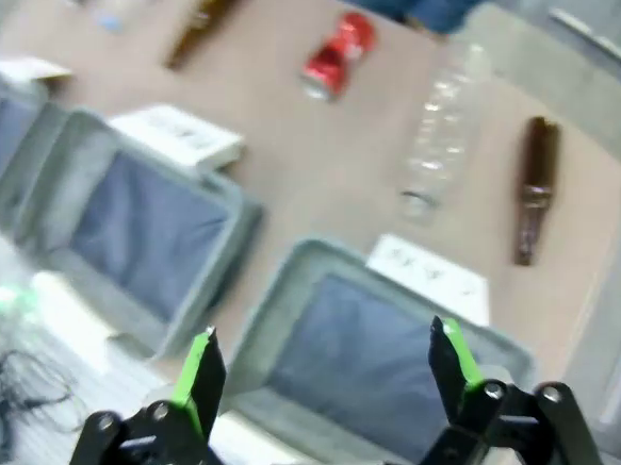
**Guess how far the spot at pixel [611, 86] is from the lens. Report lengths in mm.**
1316

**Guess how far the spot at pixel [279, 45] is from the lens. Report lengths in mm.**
515

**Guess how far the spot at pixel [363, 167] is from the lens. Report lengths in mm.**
477

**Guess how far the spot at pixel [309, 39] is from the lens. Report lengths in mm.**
513

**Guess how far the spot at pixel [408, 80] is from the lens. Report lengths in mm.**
493

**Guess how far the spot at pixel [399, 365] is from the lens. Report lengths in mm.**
426

